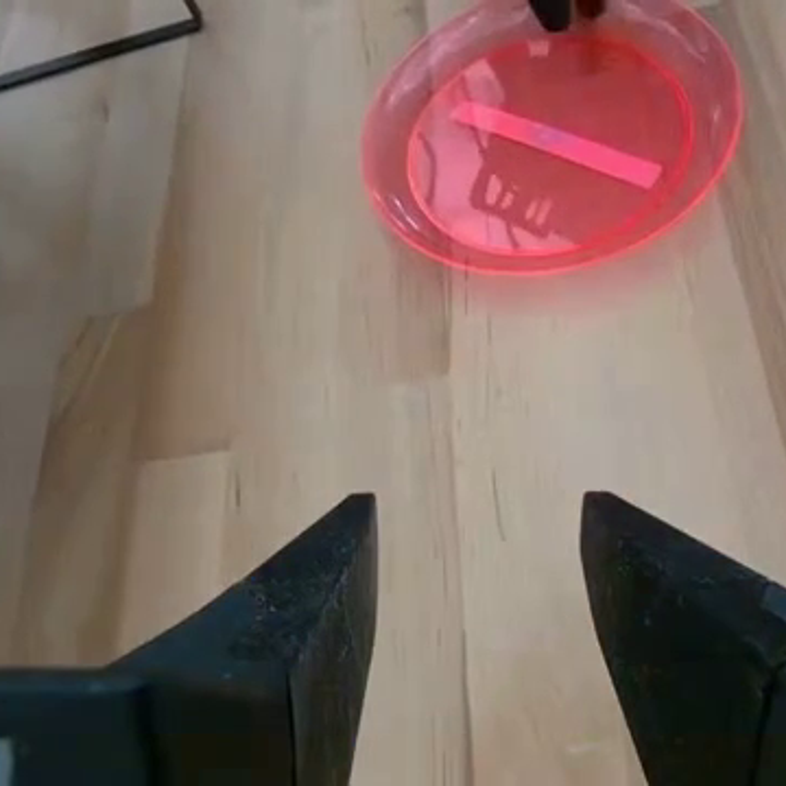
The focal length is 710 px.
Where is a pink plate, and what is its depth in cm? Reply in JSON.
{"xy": [549, 140], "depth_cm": 31.0}
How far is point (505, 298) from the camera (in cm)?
28.5
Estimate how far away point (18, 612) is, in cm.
28.4
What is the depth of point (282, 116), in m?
0.36
